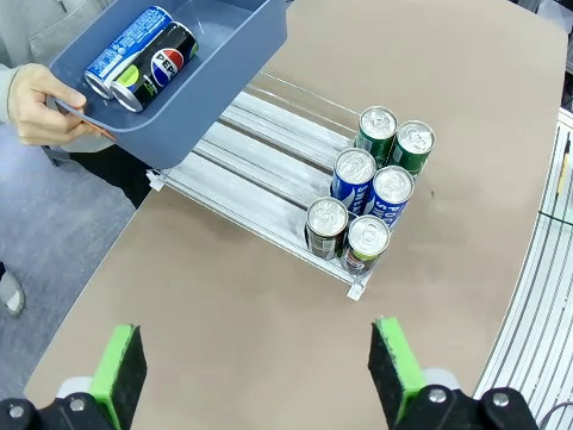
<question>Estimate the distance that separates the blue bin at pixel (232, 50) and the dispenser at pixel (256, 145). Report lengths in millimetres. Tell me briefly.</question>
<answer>roughly 274mm</answer>
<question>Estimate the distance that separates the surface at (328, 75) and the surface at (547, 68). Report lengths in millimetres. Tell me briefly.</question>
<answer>roughly 481mm</answer>
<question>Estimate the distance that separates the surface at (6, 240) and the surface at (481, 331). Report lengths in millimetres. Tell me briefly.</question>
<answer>roughly 1823mm</answer>
